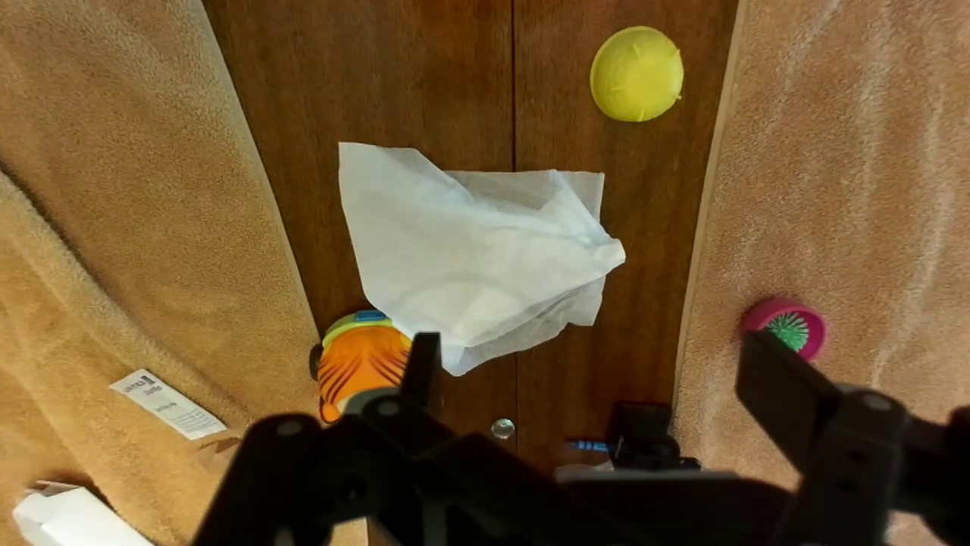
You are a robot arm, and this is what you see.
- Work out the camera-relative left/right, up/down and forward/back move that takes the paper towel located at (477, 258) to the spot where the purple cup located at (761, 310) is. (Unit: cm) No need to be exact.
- right: 22 centimetres, then down: 4 centimetres, then forward: 3 centimetres
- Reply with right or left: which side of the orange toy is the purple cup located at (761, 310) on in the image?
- right
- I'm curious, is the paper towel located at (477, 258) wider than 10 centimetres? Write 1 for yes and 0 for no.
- 1
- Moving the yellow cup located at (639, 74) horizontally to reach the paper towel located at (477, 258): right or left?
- left
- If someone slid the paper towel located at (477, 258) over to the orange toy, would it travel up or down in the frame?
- down
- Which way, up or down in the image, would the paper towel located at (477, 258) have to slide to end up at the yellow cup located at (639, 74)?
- up
